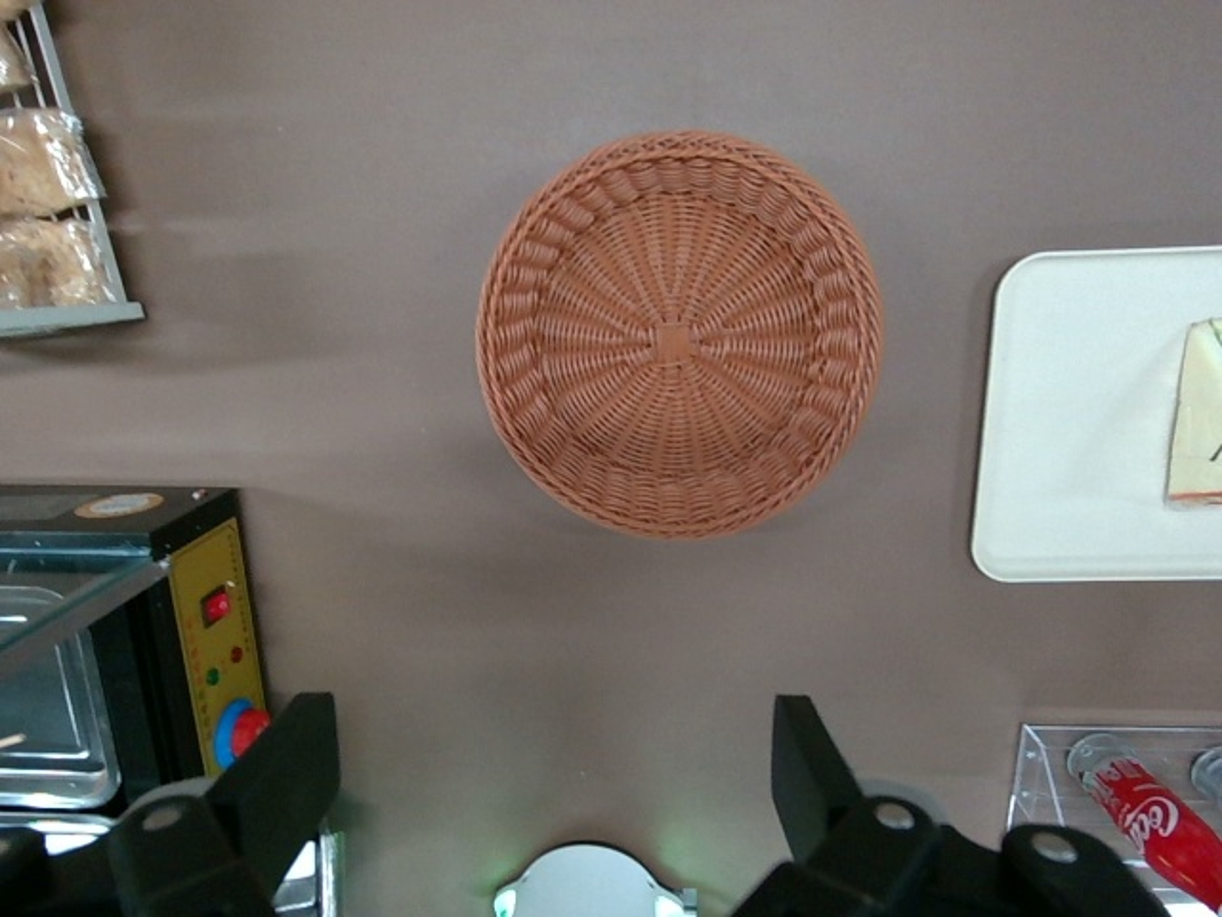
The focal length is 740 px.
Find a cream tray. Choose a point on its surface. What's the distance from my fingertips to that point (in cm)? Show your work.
Where the fingertips would meet: at (561, 705), depth ≈ 16.3 cm
Cream tray: at (1070, 421), depth ≈ 58.5 cm
Forward = object depth - fingertip depth = 58.5 - 16.3 = 42.2 cm
Right of the fingertips ≈ 37.3 cm
Down from the fingertips ≈ -9.0 cm
Total distance = √(forward² + right² + down²) = √(42.2² + 37.3² + (-9.0)²) = 57.0 cm
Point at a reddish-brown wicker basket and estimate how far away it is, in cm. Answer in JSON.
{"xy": [678, 327], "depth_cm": 57.5}
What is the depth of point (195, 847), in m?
0.098
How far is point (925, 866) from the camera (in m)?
0.095
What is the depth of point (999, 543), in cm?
61.5
